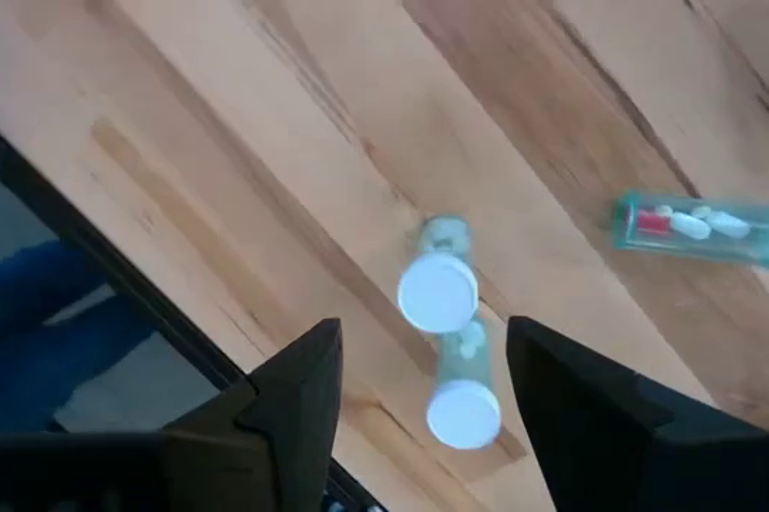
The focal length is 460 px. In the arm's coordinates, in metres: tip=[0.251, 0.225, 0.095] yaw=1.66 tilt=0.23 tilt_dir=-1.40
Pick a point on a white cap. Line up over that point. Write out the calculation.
White cap: pixel (437, 286)
Where the gripper would land: (450, 268)
Offset right in the picture ≈ -0.004 m
Offset up in the picture ≈ -0.007 m
Picture right, in the arm's axes = (cos(yaw), sin(yaw)) = (cos(1.66), sin(1.66)) = (-0.089, 0.996)
Picture up, in the arm's axes = (-sin(yaw), cos(yaw)) = (-0.996, -0.089)
Move = offset right * picture right + offset up * picture up = -0.004 * (-0.089, 0.996) + (-0.007) * (-0.996, -0.089) = (0.007, -0.003) m
New position = tip + move = (0.251, 0.225) + (0.007, -0.003) = (0.258, 0.222) m
Distance to move = sqrt(0.007^2 + (-0.003)^2) = 0.008 m
Lined up to begin with (within 0.02 m)? 0.008 < 0.02, so yes
